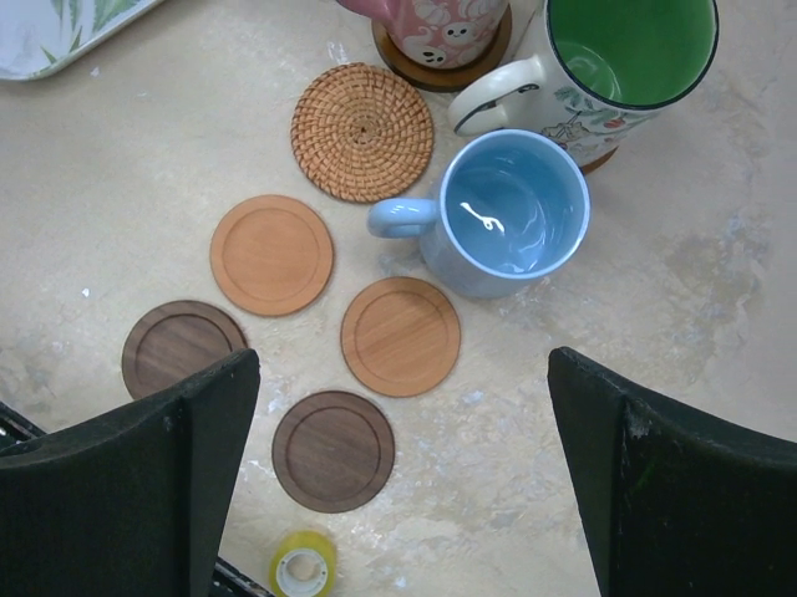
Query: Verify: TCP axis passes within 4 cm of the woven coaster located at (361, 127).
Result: no
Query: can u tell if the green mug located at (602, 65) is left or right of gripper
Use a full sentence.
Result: Relative to my fingers, the green mug located at (602, 65) is on my right.
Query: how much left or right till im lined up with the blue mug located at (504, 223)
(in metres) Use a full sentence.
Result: Measured sideways from the fingers, the position of the blue mug located at (504, 223) is 0.076 m right.
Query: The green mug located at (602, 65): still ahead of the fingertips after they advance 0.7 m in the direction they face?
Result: no
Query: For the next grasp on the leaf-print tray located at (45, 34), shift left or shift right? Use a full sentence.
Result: To line up with the leaf-print tray located at (45, 34), the gripper must shift left.
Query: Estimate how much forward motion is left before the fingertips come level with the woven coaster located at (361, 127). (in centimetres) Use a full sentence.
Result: The approach depth from the fingertips to the woven coaster located at (361, 127) is about 25.7 cm.
